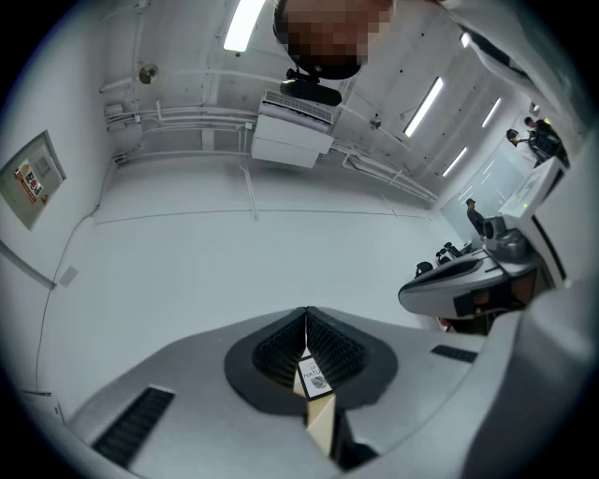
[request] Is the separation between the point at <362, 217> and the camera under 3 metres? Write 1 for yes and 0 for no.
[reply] 1
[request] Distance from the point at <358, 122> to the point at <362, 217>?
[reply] 1.86 metres
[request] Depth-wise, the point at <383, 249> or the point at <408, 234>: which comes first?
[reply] the point at <383, 249>
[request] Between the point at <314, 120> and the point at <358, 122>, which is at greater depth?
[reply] the point at <358, 122>
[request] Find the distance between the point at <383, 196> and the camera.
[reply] 2.61 metres
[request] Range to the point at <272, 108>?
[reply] 1.14 metres
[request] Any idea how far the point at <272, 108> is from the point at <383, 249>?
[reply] 2.01 metres
